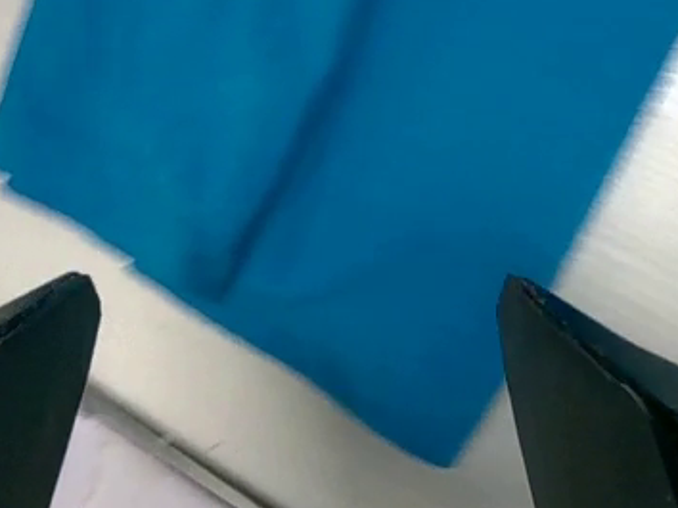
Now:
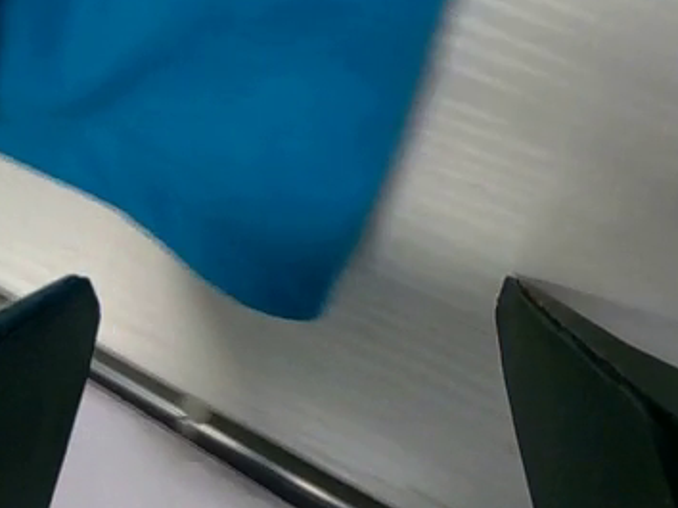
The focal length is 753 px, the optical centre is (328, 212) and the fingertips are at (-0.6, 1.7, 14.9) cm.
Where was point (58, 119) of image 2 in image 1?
[273, 306]
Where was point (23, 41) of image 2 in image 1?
[264, 256]
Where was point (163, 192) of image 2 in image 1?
[336, 357]
